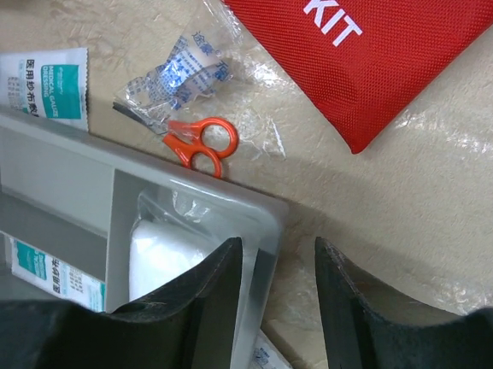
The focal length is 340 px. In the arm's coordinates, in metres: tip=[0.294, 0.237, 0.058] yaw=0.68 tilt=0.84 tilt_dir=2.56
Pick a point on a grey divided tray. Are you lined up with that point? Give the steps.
Grey divided tray: at (71, 184)
Where the gripper would land if lowered vertically: (279, 243)
Gap right in the image ≈ -0.165 m
Gap up in the image ≈ 0.025 m
Image right, in the arm's axes = (cos(yaw), sin(yaw)) = (cos(0.68), sin(0.68)) = (0.778, 0.629)
Image up, in the arm's axes = (-sin(yaw), cos(yaw)) = (-0.629, 0.778)
Move = gap right × image right + gap up × image up = -0.165 × (0.778, 0.629) + 0.025 × (-0.629, 0.778) = (-0.144, -0.084) m
New position = tip + move = (0.294, 0.237) + (-0.144, -0.084) = (0.150, 0.153) m
Distance to move = √((-0.144)² + (-0.084)²) = 0.167 m
Lined up (within 0.02 m)? 0.167 ≥ 0.02, so no
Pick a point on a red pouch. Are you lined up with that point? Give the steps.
Red pouch: at (361, 54)
Where the gripper would land if lowered vertically: (279, 243)
Gap right in the image ≈ 0.033 m
Gap up in the image ≈ 0.084 m
Image right, in the arm's axes = (cos(yaw), sin(yaw)) = (cos(0.68), sin(0.68)) = (0.778, 0.629)
Image up, in the arm's axes = (-sin(yaw), cos(yaw)) = (-0.629, 0.778)
Move = gap right × image right + gap up × image up = 0.033 × (0.778, 0.629) + 0.084 × (-0.629, 0.778) = (-0.027, 0.086) m
New position = tip + move = (0.294, 0.237) + (-0.027, 0.086) = (0.267, 0.323) m
Distance to move = √((-0.027)² + 0.086²) = 0.090 m
Lined up (within 0.02 m)? 0.090 ≥ 0.02, so no
